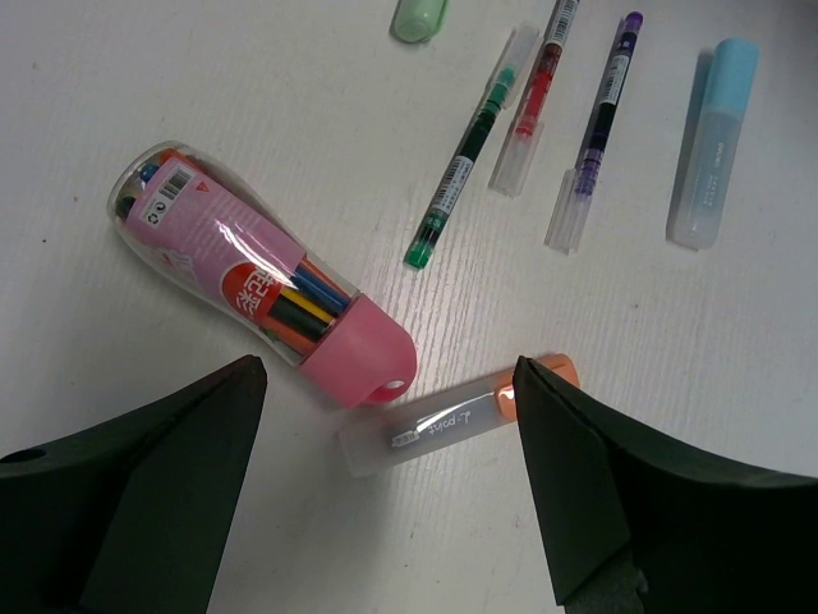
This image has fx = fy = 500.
Euclidean distance, fingertips → the green pen at (524, 39) (mm)?
=> 203mm.
